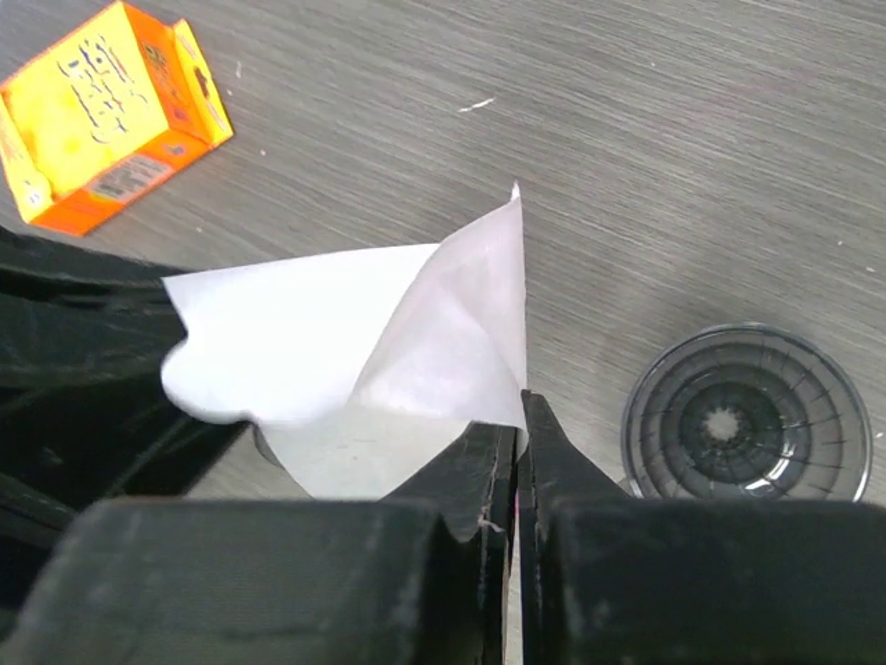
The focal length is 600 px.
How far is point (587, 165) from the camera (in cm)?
37.0
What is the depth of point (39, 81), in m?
0.418
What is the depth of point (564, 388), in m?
0.365
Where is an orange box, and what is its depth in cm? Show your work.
Location: (107, 114)
Endpoints: (7, 180), (199, 52)
Apparent span = sqrt((199 - 7)**2 + (180 - 52)**2) = 231 px
Actual span ~ 16.1 cm
Distance = focal length * actual span / apparent span = 600 * 16.1 / 231 = 41.8 cm
